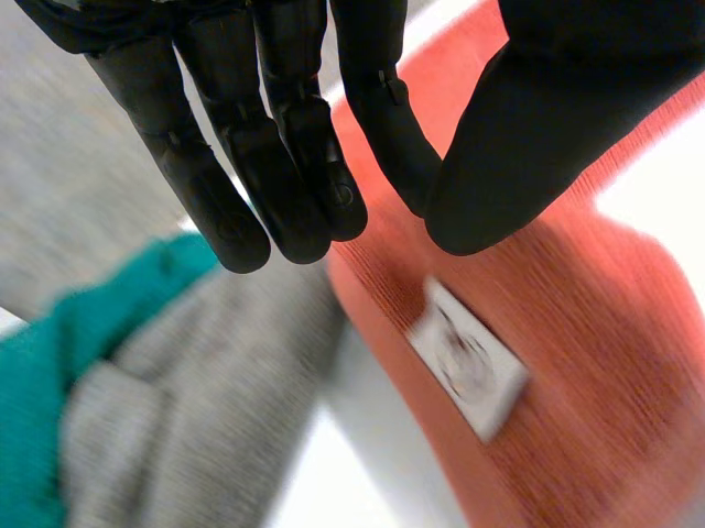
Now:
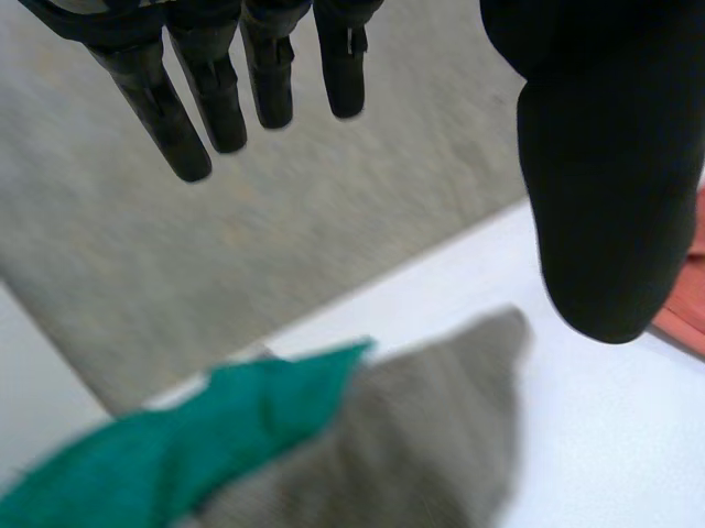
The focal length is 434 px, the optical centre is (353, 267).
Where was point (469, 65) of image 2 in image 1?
out of view
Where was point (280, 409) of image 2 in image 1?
[179, 262]
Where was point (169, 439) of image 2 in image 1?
[61, 306]
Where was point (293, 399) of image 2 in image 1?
[192, 252]
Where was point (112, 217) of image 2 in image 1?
out of view
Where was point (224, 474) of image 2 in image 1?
[126, 323]
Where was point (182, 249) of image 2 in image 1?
[52, 145]
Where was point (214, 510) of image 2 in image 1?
[124, 355]
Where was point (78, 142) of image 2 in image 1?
out of view
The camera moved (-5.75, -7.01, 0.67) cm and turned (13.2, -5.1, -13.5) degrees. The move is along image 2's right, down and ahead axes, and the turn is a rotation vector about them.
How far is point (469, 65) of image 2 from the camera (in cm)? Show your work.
In image 1: out of view, so can't triangulate
Depth: about 57.0 cm
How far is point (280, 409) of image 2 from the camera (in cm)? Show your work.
In image 1: (179, 262)
Lens distortion: small
Corrected for the turn = (179, 262) rotated by (-13.2, 5.1, 13.5) degrees = (214, 325)
Shift in y = 325 - 409 = -84 px
Pixels from centre = 325 - 267 = 58 px
Depth = (focal length * move down - pixels from centre * move ahead) / shift = (434 * (-7.01) - 58 * 0.67) / (-84) = (-3042.34 - 38.86) / (-84) = -3081.2 / (-84) = 36.7 cm
